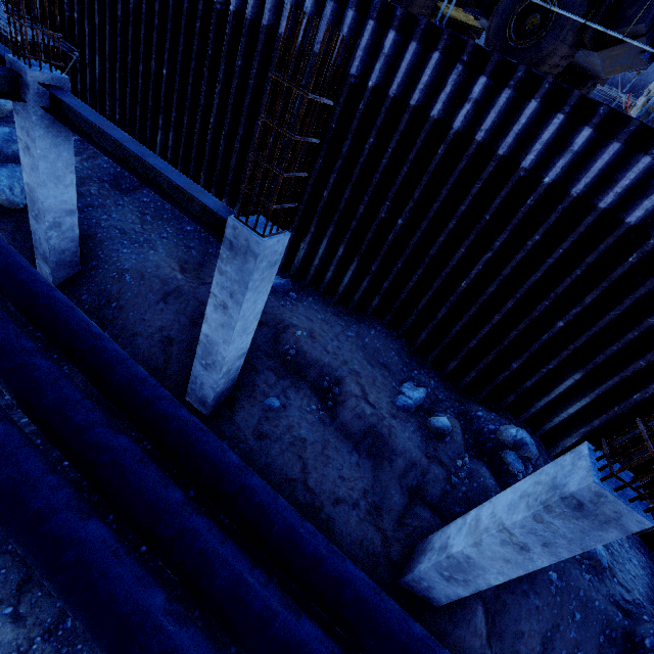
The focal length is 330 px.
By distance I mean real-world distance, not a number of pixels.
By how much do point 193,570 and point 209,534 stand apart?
37 cm

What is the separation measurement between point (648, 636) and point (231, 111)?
13.9 meters

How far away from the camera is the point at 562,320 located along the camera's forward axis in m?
6.70

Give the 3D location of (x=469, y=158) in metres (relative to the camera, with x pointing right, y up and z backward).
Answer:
(2.82, 3.32, -6.46)

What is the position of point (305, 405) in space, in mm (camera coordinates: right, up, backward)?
(-461, -1639, -6855)

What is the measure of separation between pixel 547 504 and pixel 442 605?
2941 millimetres

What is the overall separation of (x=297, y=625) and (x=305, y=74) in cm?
993

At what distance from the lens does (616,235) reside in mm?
5805

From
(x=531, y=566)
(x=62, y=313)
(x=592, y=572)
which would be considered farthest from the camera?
(x=592, y=572)

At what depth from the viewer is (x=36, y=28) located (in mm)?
4973

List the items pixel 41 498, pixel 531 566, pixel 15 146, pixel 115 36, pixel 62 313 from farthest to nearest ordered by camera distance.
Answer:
pixel 115 36 → pixel 15 146 → pixel 62 313 → pixel 531 566 → pixel 41 498

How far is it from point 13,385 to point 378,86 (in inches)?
326

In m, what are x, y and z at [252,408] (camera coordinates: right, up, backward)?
(-1.49, -1.64, -6.60)

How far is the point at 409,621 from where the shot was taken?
4242 mm

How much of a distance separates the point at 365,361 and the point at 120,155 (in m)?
6.11

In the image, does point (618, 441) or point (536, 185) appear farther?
point (618, 441)

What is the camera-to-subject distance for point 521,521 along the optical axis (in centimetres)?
380

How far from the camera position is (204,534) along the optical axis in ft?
13.2

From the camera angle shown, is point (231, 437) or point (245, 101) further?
point (245, 101)

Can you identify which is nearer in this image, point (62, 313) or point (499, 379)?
point (62, 313)

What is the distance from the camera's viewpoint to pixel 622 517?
127 inches

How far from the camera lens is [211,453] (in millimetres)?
4766

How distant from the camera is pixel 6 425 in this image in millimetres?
4078
